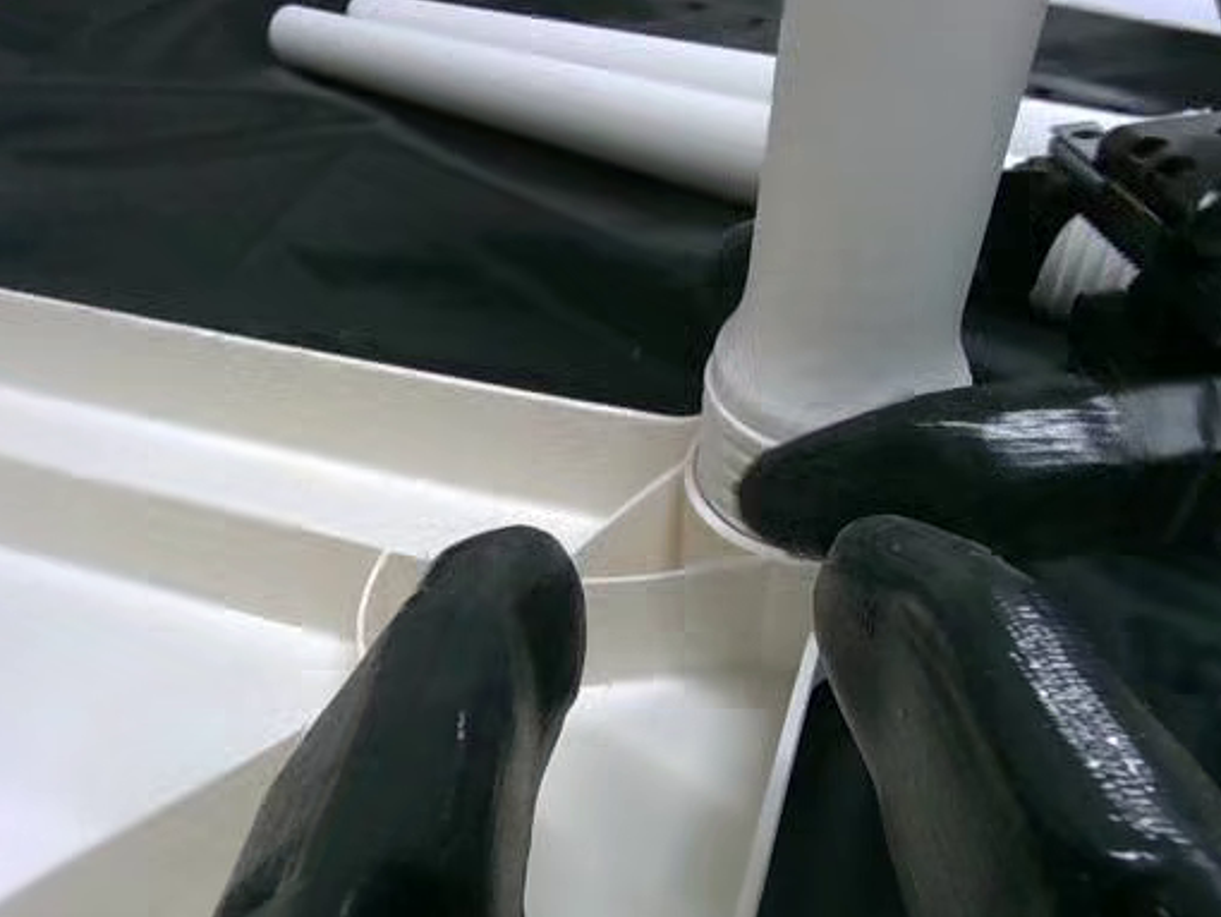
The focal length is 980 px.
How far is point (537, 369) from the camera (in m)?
0.28
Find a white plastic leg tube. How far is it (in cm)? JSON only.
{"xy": [908, 39], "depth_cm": 13.0}
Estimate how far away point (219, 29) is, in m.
0.51
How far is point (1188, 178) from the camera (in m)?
0.16
